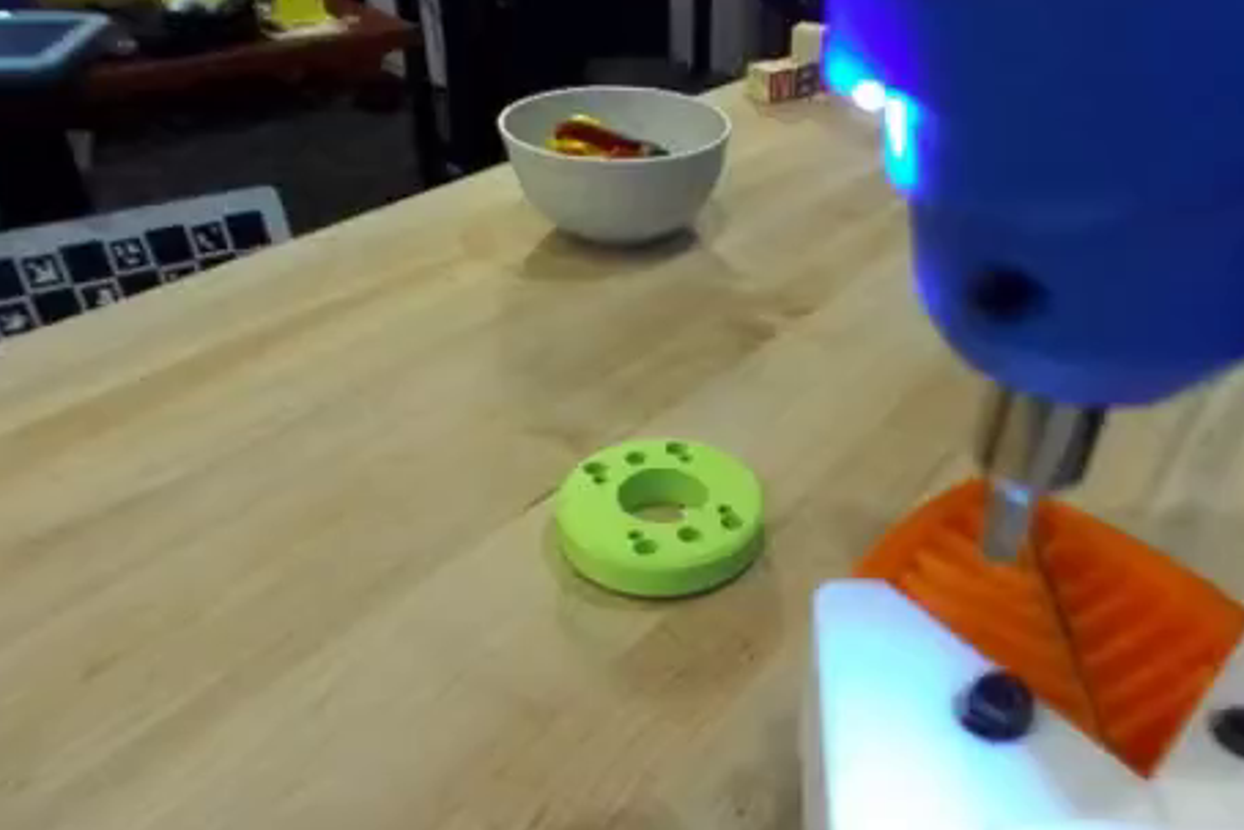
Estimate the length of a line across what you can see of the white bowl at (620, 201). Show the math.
True size ≈ 13.0 cm
Edges: (513, 165), (722, 165)
Apparent size = 722 - 513 = 209 px
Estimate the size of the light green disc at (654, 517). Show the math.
True size ≈ 8.4 cm
Edges: (557, 517), (760, 517)
Apparent size = 760 - 557 = 203 px
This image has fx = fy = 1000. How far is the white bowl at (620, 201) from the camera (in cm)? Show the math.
Distance = focal length · true size / apparent size = 1000 · 13.0 / 209 = 62.2 cm
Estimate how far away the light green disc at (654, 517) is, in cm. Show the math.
Distance = focal length · true size / apparent size = 1000 · 8.4 / 203 = 41.4 cm
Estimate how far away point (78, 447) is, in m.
0.46
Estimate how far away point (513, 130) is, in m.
0.65
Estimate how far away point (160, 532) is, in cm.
42.0
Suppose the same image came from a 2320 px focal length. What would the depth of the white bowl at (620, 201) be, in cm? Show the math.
Distance = focal length · true size / apparent size = 2320 · 13.0 / 209 = 144.3 cm
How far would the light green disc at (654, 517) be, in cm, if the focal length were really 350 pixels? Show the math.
Distance = focal length · true size / apparent size = 350 · 8.4 / 203 = 14.5 cm
